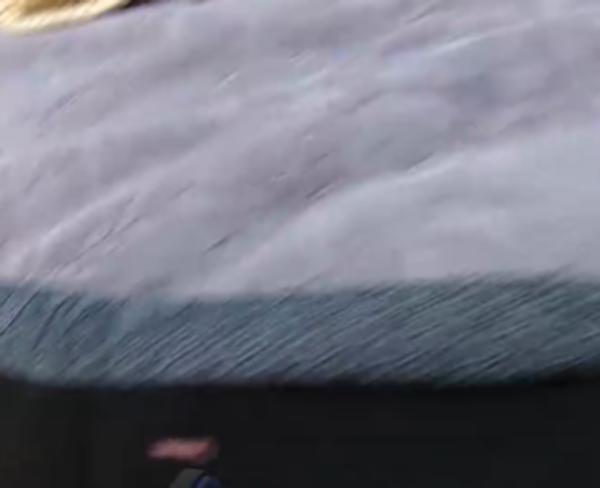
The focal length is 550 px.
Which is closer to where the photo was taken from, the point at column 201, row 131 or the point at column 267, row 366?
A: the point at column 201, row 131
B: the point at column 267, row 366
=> B: the point at column 267, row 366
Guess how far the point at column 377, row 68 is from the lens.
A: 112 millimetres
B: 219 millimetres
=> B: 219 millimetres
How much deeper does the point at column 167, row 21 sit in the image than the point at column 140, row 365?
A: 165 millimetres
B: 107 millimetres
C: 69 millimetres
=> B: 107 millimetres
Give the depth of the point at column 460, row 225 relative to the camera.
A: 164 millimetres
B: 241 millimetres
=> A: 164 millimetres
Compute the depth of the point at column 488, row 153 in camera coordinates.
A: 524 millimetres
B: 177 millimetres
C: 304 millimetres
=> B: 177 millimetres
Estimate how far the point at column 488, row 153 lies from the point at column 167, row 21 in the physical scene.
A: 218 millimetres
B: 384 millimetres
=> A: 218 millimetres
